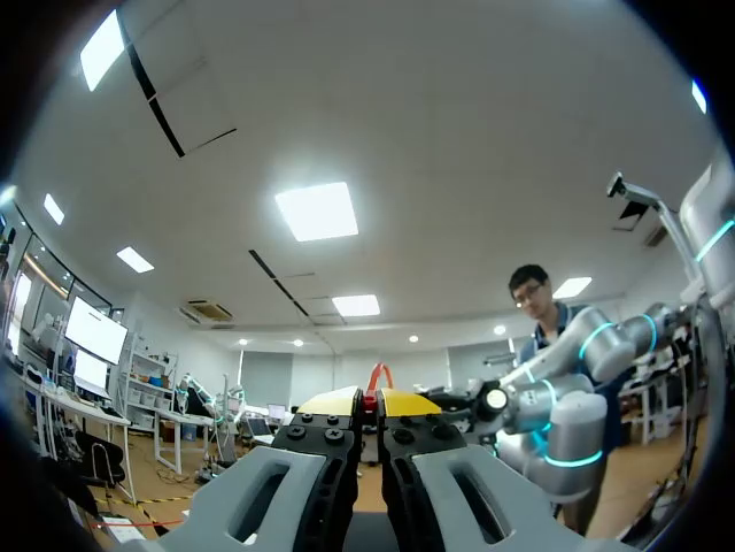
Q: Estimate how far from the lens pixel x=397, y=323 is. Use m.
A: 4.069
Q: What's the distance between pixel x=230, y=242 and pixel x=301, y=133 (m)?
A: 1.448
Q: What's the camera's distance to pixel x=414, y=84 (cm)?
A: 101.4
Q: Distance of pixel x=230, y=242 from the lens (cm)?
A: 218.6
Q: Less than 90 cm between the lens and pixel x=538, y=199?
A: No
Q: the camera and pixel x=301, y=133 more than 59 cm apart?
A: Yes
